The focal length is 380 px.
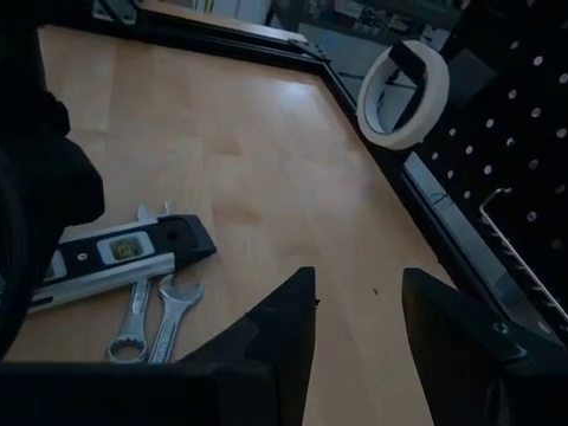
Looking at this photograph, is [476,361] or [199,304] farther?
[199,304]

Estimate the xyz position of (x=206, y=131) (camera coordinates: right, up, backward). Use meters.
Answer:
(-0.083, 0.089, -0.430)

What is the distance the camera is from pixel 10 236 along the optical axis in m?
0.147

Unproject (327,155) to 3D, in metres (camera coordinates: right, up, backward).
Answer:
(0.053, 0.069, -0.463)

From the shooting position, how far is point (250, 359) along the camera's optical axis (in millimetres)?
60

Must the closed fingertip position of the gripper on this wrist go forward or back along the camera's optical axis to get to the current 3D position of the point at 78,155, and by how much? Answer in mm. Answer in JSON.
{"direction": "forward", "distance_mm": 58}

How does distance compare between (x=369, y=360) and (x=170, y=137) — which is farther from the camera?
(x=170, y=137)

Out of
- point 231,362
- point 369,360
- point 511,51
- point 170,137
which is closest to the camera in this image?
point 231,362

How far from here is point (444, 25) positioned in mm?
2348

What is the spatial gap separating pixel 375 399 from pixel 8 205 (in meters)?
0.227

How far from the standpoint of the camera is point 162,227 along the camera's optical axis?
28.8 centimetres

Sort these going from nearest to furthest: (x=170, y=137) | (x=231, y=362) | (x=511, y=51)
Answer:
(x=231, y=362) → (x=511, y=51) → (x=170, y=137)

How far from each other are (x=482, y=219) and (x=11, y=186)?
0.348 metres

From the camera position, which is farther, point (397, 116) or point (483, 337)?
point (397, 116)

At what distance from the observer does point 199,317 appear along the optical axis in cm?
26.3

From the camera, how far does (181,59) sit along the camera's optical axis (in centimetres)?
54.5

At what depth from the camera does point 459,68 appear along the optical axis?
37.6 cm

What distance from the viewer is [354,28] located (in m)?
2.419

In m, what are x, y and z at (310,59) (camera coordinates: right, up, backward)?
(0.045, 0.254, -0.636)

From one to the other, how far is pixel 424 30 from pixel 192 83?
252.9 cm

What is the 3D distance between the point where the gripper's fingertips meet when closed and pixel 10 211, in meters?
0.122

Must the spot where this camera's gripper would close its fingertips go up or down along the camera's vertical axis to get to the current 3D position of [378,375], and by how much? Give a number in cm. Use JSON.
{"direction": "down", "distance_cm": 9.5}

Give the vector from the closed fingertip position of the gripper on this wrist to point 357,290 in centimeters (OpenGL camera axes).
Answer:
(4.1, -4.6, -20.8)

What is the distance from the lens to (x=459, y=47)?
388 mm

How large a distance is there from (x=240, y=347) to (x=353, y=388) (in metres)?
0.217

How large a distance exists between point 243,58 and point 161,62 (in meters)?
0.132

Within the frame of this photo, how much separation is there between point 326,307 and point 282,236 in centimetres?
7.7
